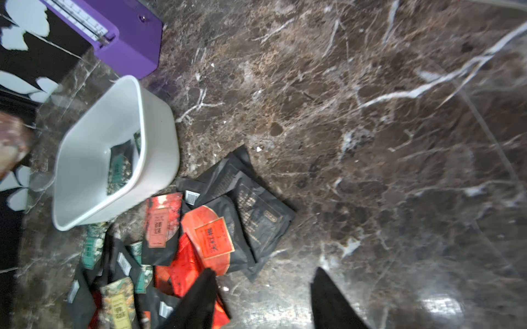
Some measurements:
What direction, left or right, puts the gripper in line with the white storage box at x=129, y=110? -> Left.
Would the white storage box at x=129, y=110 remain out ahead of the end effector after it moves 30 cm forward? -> No.
